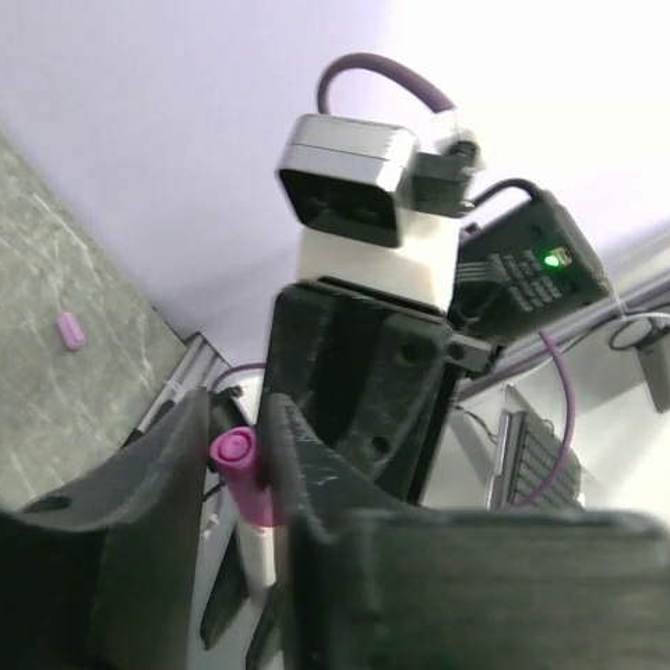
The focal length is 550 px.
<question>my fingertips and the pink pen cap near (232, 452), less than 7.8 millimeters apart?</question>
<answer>No</answer>
